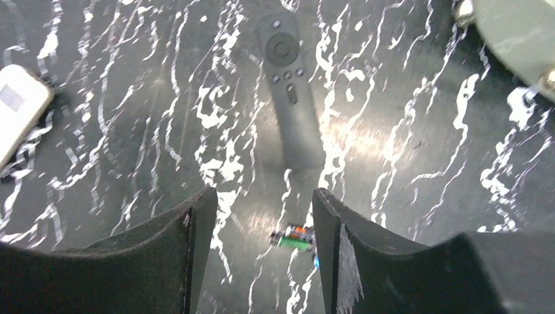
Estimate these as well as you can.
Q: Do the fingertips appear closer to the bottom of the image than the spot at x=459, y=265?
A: No.
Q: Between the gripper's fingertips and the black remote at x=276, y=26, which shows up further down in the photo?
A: The gripper's fingertips.
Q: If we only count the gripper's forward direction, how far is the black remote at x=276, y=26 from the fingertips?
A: 7.9 inches.
